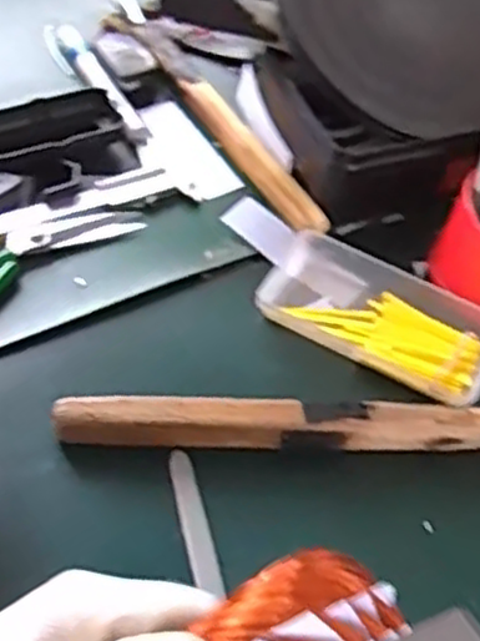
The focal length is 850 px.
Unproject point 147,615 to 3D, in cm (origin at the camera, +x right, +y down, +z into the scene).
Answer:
(-3.2, 10.1, 28.2)

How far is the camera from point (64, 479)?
19.88 inches

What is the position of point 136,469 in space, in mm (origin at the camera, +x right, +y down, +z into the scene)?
(-63, 91, 511)

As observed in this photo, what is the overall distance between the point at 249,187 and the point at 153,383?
18.8 cm

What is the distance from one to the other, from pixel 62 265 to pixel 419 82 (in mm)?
313

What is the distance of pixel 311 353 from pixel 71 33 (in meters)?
0.374

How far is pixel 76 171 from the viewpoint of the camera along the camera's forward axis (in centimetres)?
63.6

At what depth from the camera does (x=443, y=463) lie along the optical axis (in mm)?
535

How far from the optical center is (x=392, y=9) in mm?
671

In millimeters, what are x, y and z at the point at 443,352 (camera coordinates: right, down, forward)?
(133, 23, 575)

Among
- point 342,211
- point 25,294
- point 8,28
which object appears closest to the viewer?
point 25,294

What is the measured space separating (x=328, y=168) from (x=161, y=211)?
0.406 feet

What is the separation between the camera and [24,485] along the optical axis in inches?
19.57

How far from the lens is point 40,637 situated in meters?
0.273

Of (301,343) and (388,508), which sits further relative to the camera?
(301,343)

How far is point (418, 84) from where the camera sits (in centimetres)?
69.9

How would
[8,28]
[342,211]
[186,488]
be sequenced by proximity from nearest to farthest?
[186,488]
[342,211]
[8,28]

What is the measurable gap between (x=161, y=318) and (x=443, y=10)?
321 mm

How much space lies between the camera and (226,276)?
0.613 meters

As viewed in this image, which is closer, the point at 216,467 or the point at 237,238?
the point at 216,467

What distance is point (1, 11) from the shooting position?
826mm

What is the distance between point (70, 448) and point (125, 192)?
0.217 metres

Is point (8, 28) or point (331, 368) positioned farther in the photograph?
point (8, 28)
